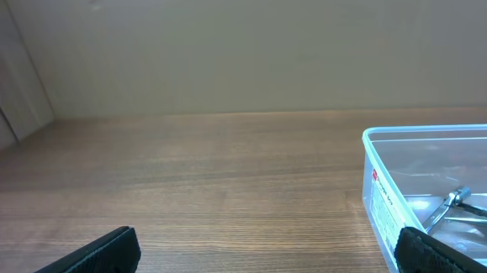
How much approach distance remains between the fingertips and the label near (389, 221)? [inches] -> 4.8 inches
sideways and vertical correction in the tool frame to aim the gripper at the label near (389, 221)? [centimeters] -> 11.0 centimeters to the right and 10.1 centimeters down
